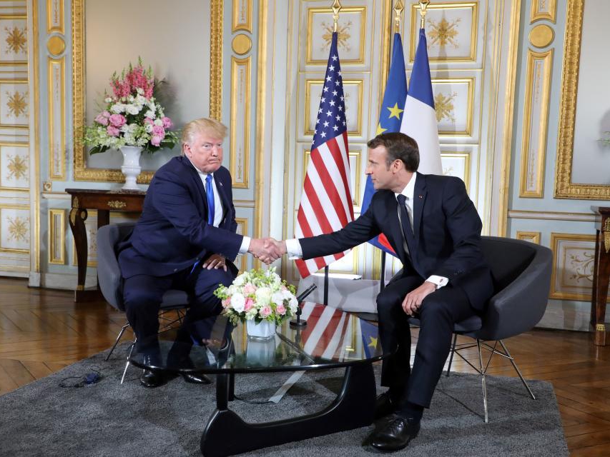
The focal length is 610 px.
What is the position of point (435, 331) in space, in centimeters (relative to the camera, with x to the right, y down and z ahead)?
(51, 41, 239)

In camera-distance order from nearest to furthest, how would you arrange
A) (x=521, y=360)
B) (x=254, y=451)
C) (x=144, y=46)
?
(x=254, y=451), (x=521, y=360), (x=144, y=46)

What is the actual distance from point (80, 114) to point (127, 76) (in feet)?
2.43

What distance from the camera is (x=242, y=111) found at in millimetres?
4936

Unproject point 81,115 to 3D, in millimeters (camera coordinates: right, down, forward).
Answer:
(-1931, -981, 5302)

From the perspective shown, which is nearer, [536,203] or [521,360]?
[521,360]

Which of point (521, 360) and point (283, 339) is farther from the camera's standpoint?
point (521, 360)

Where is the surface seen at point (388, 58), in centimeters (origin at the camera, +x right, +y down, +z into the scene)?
(66, -133, 476)

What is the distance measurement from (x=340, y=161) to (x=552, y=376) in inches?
78.1

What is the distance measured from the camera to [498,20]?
445 centimetres

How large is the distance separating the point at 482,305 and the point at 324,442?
914 mm

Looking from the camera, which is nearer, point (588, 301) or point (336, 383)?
point (336, 383)

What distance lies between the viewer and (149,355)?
6.99 feet

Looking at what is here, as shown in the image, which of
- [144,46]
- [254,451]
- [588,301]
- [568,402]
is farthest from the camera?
[144,46]

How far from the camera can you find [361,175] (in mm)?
4871

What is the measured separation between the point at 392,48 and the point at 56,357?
128 inches

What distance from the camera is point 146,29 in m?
5.13

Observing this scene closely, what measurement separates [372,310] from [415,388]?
2454 millimetres

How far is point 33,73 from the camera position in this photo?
5.35 m

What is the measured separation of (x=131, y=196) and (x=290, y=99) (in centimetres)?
149

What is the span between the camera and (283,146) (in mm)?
5035

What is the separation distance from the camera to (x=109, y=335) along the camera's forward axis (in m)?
3.91

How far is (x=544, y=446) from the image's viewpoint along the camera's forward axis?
233 cm
